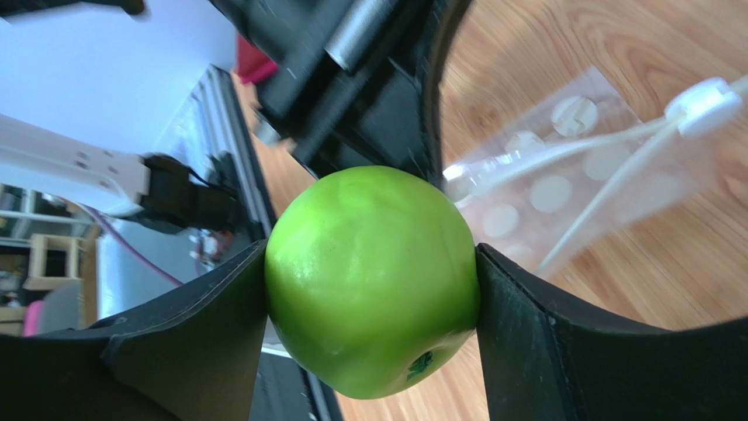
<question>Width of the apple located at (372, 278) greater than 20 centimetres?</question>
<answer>no</answer>
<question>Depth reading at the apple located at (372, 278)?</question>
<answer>10.7 centimetres</answer>
